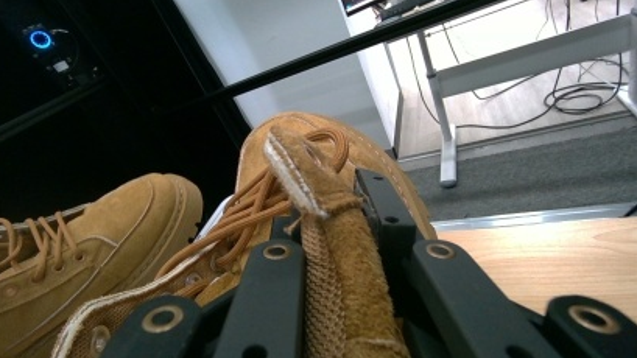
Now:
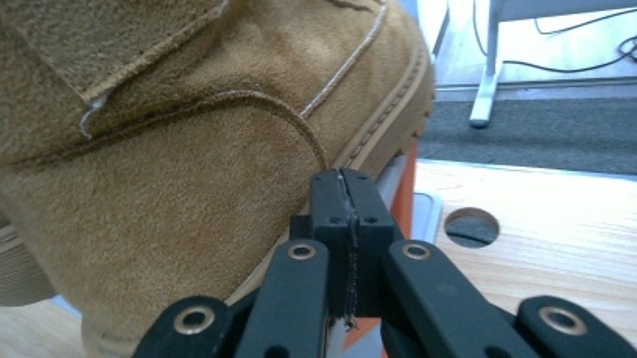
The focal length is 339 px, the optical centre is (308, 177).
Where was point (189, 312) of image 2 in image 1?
on the gripper
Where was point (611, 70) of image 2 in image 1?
[544, 121]
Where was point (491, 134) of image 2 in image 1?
[461, 191]
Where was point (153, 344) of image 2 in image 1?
on the gripper
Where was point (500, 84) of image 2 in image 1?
[459, 147]
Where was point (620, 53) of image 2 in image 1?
[547, 106]
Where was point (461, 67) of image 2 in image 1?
[423, 137]
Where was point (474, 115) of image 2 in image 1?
[443, 177]
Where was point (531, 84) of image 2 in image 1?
[484, 142]
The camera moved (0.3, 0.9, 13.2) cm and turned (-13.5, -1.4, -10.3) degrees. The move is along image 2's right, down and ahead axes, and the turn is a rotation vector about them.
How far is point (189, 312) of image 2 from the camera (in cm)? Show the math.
Same point in image 1: it moves with the camera, so can't triangulate
Estimated depth ≈ 5.8 cm
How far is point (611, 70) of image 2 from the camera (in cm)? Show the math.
Same point in image 1: (544, 121)
Lens distortion: small
Without the rotation = (544, 121) rotated by (13.5, 1.4, 10.3) degrees = (584, 81)
Disparity in x = 584 - 611 = -27 px
Pixels from centre = 584 - 308 = 276 px
Depth = (focal length · move right - pixels from centre · move ahead) / disparity = (339 · 0.3 - 276 · 13.2) / (-27) = (101.7 - 3643.2) / (-27) = -3541.5 / (-27) = 131.2 cm
